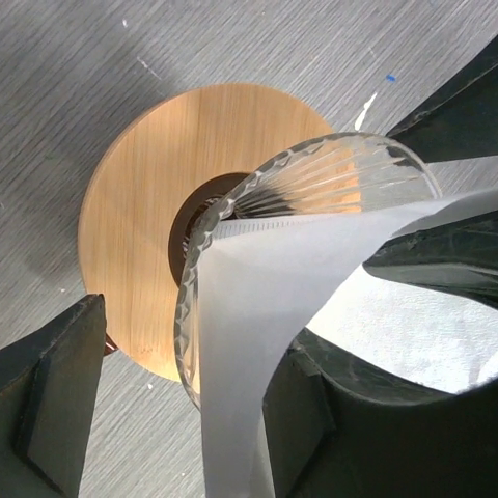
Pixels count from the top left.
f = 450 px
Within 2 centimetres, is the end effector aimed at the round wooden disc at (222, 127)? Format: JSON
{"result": false}

